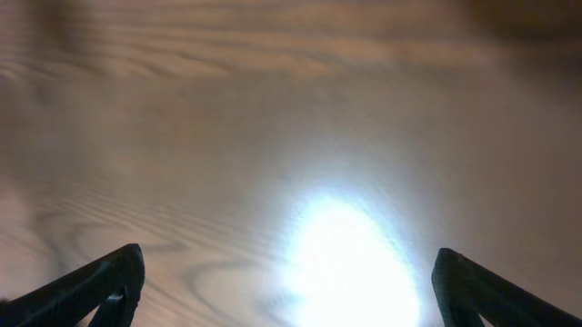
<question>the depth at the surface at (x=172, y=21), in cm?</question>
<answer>28cm</answer>
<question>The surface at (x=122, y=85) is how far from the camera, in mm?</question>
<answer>319mm</answer>
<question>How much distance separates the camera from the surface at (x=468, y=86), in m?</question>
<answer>0.19m</answer>
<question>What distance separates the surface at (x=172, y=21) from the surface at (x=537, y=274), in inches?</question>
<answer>14in</answer>
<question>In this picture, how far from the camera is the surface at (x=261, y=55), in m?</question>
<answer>0.25m</answer>
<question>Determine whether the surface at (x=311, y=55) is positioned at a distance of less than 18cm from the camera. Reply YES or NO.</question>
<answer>NO</answer>
